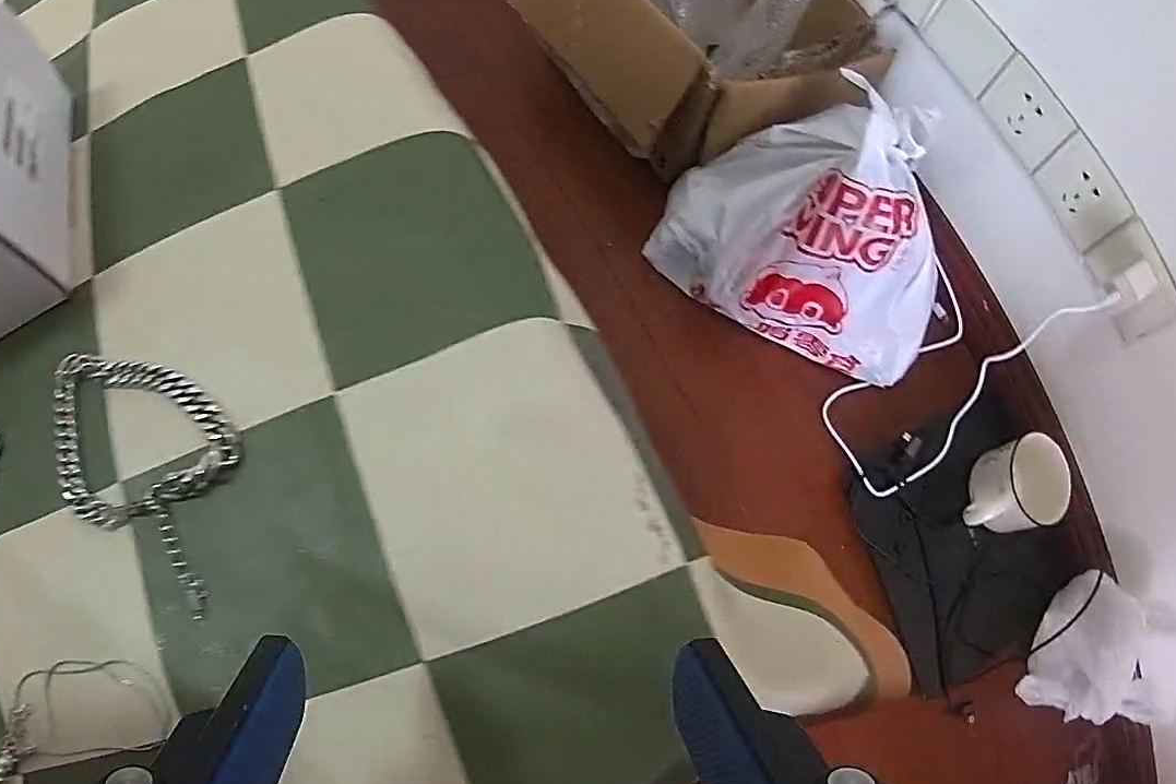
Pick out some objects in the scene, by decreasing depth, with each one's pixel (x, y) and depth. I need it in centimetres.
black plastic object: [962, 600]; 54.9 cm
white mug: [1024, 483]; 47.8 cm
white plastic bag: [812, 234]; 46.7 cm

